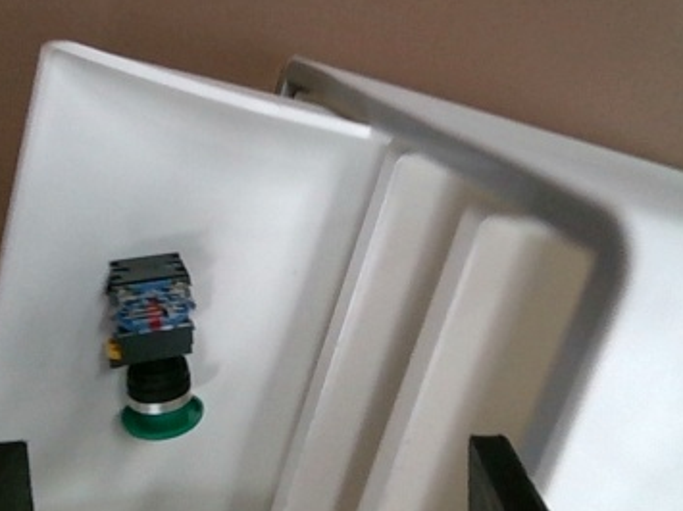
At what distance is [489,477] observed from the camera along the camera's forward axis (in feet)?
0.448

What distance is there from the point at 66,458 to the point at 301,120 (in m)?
0.198

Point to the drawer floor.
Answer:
(64, 214)

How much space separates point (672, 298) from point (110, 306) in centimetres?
23.9

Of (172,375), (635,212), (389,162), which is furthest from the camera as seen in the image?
(172,375)

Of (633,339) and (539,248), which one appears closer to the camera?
(633,339)

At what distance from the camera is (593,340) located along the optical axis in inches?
6.82

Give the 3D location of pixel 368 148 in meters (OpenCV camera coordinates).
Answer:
(0.011, -0.044, 0.303)

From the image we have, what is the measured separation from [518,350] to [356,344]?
0.101 metres

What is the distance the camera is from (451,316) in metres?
0.227

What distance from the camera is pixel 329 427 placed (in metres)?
0.311

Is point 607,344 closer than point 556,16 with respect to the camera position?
Yes

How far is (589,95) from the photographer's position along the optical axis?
0.480 metres

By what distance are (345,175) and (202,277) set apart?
8.5 centimetres

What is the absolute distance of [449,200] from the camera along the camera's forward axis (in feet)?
0.825

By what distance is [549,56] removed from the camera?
45.9 centimetres

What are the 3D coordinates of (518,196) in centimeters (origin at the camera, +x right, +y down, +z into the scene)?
(4.9, -1.7, 21.1)

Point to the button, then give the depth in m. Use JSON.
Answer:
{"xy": [154, 352], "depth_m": 0.324}

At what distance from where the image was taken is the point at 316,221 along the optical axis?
349mm
